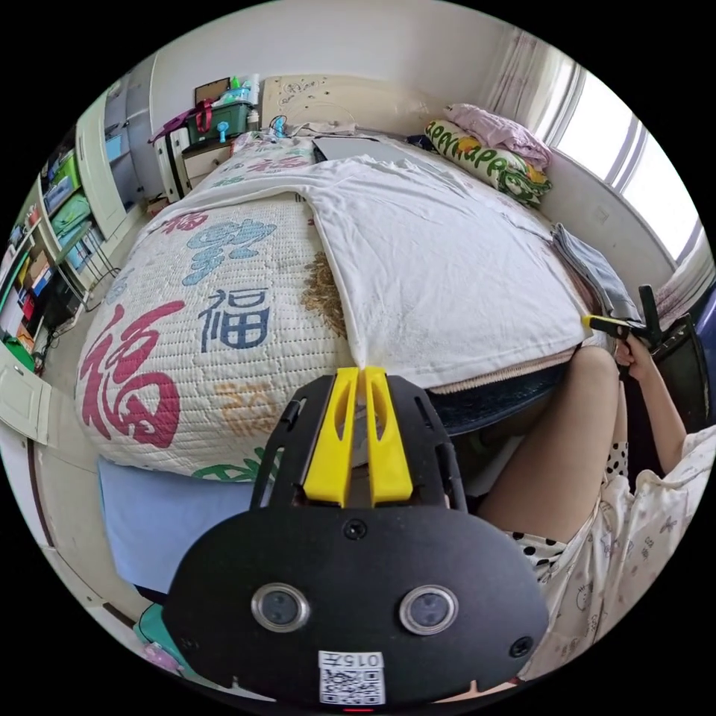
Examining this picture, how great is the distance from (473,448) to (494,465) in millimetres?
130

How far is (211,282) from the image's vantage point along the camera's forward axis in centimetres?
24.2

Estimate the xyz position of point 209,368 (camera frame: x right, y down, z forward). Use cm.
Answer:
(-16.5, 0.4, 19.2)

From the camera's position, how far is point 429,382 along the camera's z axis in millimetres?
230

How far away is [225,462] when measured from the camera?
9.27 inches

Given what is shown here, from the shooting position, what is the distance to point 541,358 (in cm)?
28.6

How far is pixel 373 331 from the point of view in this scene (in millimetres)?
235

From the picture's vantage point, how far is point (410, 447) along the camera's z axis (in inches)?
2.93

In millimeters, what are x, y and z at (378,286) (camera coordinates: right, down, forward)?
(22, -104, 265)

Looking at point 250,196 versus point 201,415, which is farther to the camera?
point 250,196

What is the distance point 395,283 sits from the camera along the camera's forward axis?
27.3cm

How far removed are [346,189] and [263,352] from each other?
17.45 inches

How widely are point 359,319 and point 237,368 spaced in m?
0.144

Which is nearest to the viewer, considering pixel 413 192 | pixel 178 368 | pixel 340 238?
pixel 178 368

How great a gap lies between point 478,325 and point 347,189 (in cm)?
42.7

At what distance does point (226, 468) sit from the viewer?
24.2cm

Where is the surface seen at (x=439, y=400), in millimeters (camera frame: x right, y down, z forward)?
(92, 43, 236)

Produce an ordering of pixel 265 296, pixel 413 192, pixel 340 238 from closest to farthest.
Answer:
pixel 265 296, pixel 340 238, pixel 413 192

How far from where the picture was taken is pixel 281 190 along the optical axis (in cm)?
36.4

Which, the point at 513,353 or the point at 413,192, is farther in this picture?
the point at 413,192

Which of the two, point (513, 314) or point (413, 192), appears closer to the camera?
point (513, 314)

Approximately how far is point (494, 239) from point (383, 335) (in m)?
0.433

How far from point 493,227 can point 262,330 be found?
61.4 centimetres
